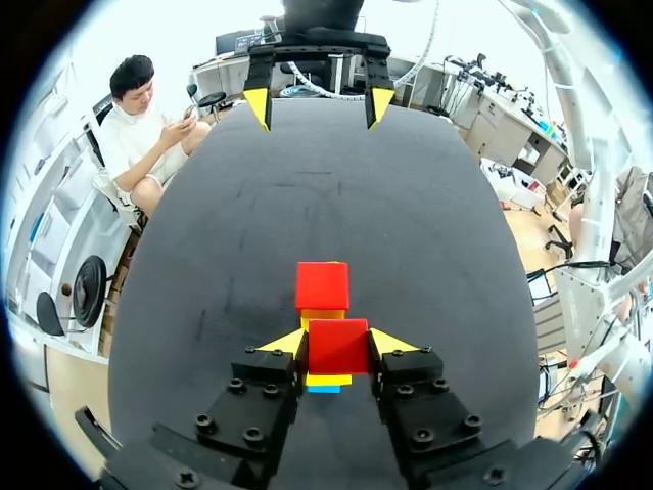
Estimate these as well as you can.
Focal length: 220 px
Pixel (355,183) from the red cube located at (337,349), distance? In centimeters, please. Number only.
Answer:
28.7
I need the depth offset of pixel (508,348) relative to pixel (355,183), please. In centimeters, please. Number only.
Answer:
-14.3
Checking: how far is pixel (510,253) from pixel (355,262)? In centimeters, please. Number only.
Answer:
28.9
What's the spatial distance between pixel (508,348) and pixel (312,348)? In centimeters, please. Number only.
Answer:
29.6
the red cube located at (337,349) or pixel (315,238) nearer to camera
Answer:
red cube located at (337,349)
